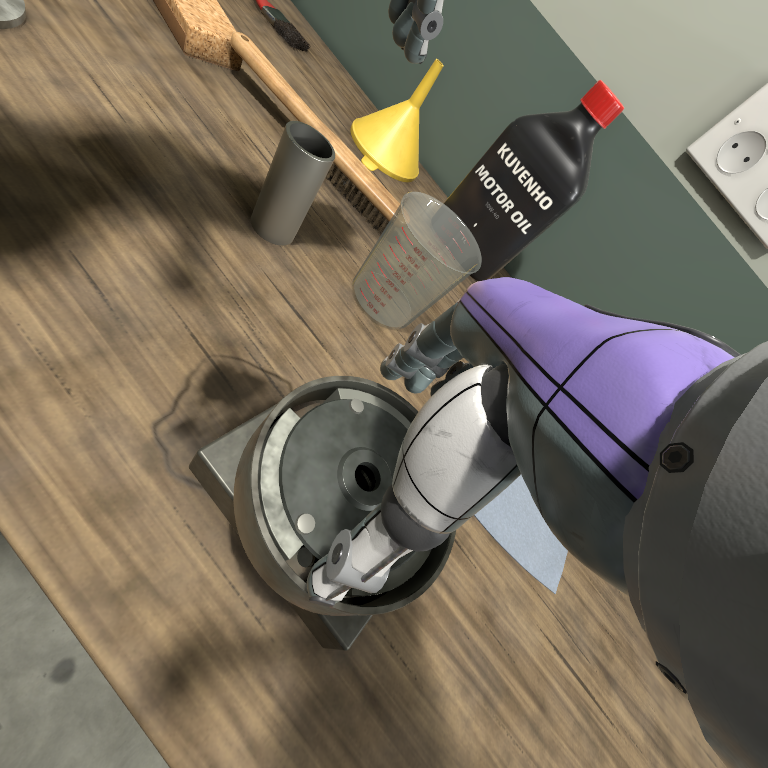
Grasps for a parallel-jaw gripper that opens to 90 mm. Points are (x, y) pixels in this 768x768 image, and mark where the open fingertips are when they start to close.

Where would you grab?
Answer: [[259, 151], [331, 197]]

